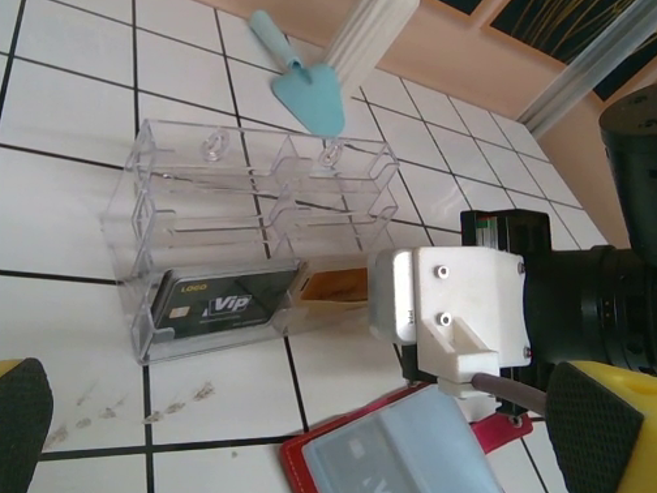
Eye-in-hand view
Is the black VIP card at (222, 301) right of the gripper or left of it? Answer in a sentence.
I'm going with left.
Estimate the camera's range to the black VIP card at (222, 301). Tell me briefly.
Maybe 309 millimeters.
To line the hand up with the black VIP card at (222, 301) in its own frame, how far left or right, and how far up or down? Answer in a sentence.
It's 44 millimeters left and 121 millimeters down in the gripper's frame.
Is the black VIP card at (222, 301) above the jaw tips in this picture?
Yes.
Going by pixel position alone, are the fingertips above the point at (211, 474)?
Yes.
